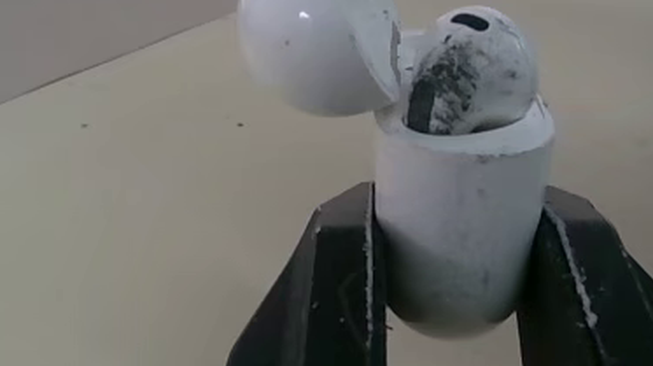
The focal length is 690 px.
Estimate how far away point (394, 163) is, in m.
0.07
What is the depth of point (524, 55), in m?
0.07
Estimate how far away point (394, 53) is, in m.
0.08
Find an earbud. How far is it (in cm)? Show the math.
Position in the image: (478, 74)
Edges: (470, 7), (470, 132)
Size in the image = 132 - 7 = 125 px
Actual size ≈ 1.4 cm
Distance = focal length * actual size / size in the image = 690 * 1.4 / 125 = 7.7 cm
